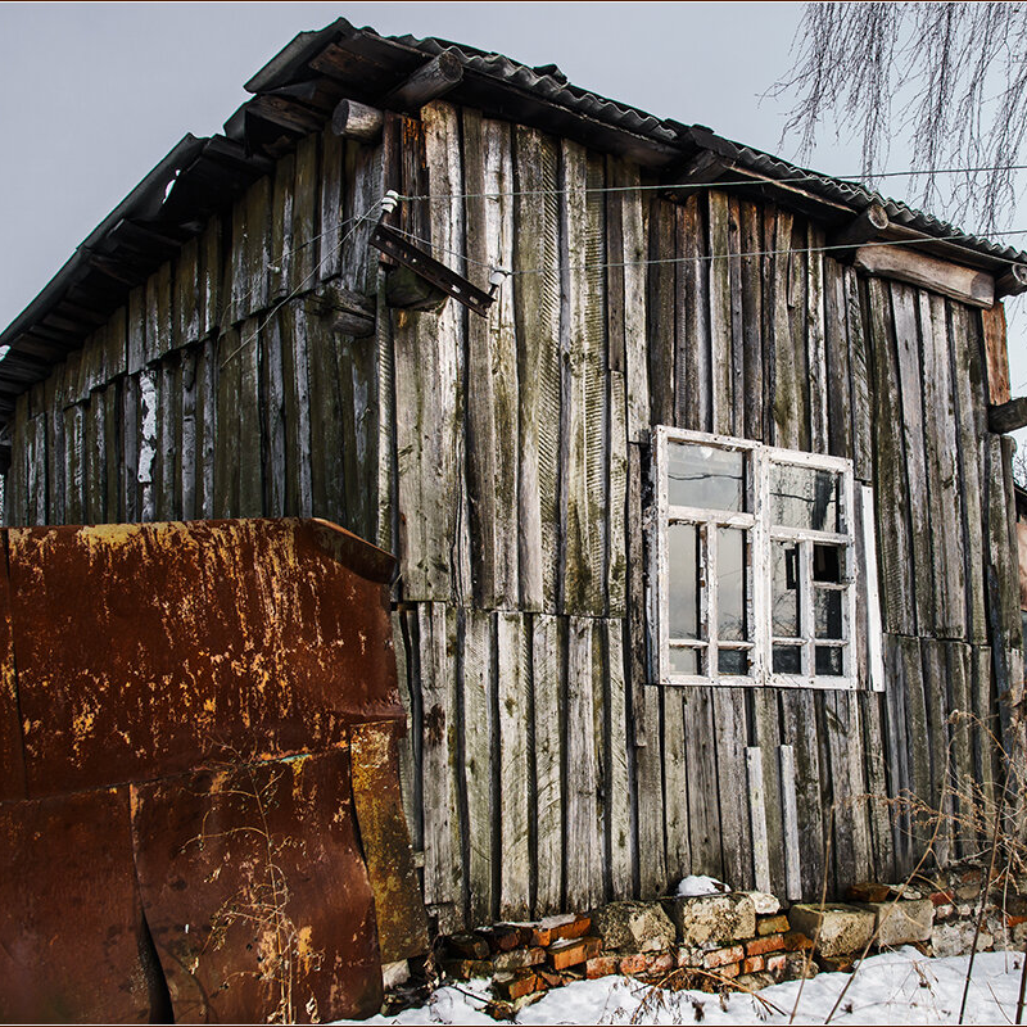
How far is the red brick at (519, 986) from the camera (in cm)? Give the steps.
Edge pixels: (493, 995), (544, 980)
Actual size ≈ 22.5 cm
Apparent size = √((544 − 493)² + (995 − 980)²) = 53 px
Focal length ≈ 1140 px
Distance from the camera = focal length × actual size ÷ apparent size = 1140 × 22.5 ÷ 53 = 484.0 cm
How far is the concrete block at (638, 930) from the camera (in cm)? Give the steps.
Edge pixels: (593, 929), (674, 924)
Actual size ≈ 37.4 cm
Apparent size = √((674 − 593)² + (929 − 924)²) = 81 px
Distance from the camera = focal length × actual size ÷ apparent size = 1140 × 37.4 ÷ 81 = 526.4 cm
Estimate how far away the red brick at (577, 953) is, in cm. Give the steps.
Edge pixels: (548, 959), (601, 945)
Actual size ≈ 24.6 cm
Apparent size = √((601 − 548)² + (959 − 945)²) = 55 px
Distance from the camera = focal length × actual size ÷ apparent size = 1140 × 24.6 ÷ 55 = 509.9 cm
